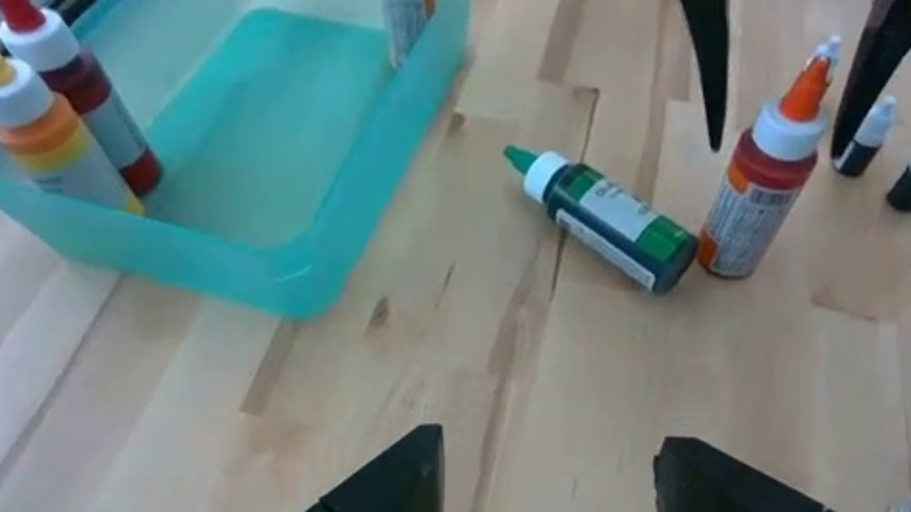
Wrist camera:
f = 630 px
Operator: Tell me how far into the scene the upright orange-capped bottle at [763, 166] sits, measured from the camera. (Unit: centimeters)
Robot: 26.6 cm
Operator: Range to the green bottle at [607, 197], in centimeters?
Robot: 31.4 cm
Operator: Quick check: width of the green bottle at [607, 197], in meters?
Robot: 0.033 m
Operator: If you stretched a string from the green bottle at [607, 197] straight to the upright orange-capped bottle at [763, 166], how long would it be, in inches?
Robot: 3.0 in
